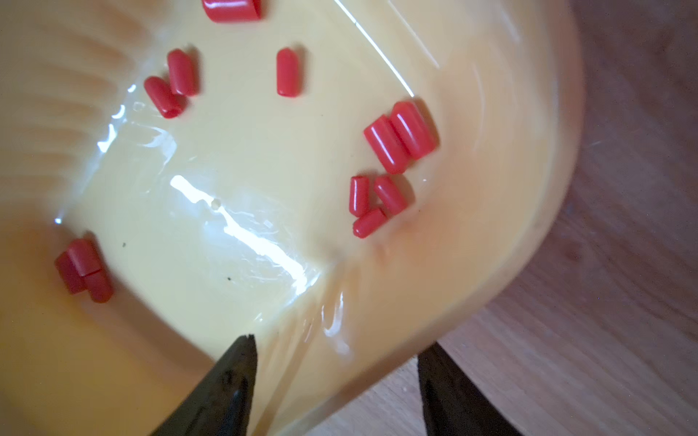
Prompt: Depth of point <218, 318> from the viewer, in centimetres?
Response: 15.0 cm

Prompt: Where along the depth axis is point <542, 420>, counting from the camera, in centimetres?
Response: 13.8 cm

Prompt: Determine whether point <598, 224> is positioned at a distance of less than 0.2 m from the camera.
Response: yep

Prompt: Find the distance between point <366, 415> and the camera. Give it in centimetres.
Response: 15.3 cm

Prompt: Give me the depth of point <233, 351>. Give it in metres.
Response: 0.083 m

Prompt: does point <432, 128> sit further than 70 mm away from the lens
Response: yep

